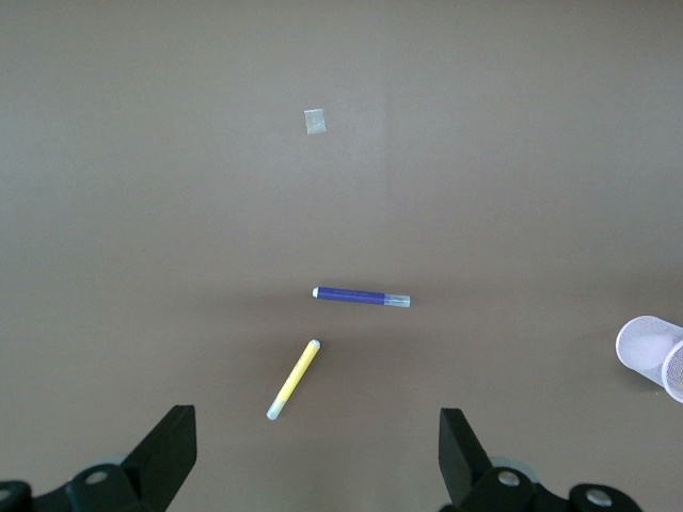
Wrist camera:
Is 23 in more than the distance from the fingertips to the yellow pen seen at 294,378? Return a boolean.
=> True
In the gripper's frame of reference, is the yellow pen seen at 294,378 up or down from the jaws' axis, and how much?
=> 5.4 in down
